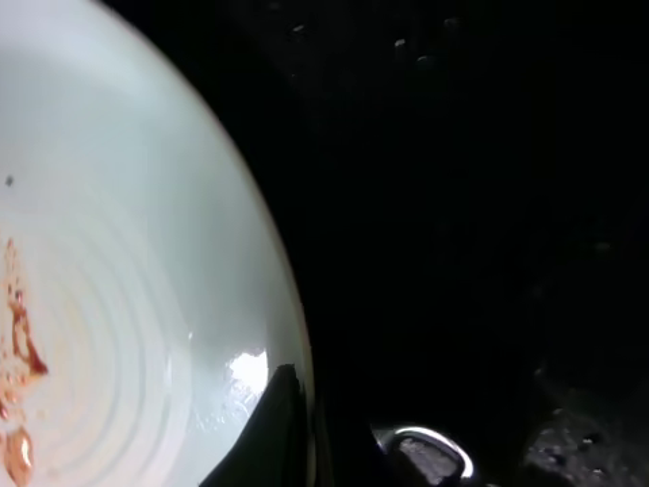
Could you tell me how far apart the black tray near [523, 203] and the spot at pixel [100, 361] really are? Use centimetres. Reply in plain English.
approx 10.8 centimeters
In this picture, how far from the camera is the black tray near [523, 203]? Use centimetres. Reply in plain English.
Roughly 8.9 centimeters from the viewpoint.
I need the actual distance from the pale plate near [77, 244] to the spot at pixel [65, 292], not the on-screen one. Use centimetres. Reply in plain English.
They're about 1.4 centimeters apart.
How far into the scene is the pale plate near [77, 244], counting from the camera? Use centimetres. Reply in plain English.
Maybe 10.7 centimeters.
